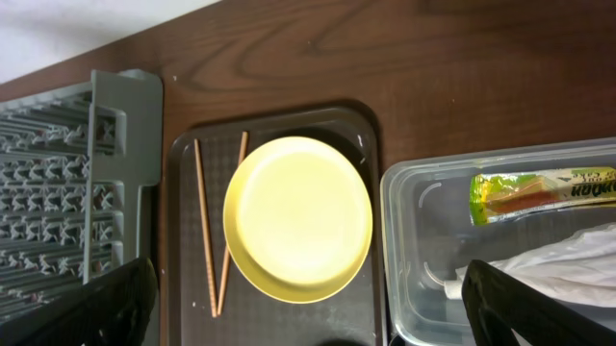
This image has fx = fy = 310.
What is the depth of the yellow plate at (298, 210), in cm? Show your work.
Actual size ≈ 18.7 cm
Edges: (297, 136), (297, 302)
Apparent size = 302 − 136 = 166 px
Depth = focal length × actual size / apparent size = 310 × 18.7 / 166 = 34.9 cm
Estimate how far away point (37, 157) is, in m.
0.561
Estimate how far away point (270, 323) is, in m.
0.376
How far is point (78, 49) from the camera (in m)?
0.562
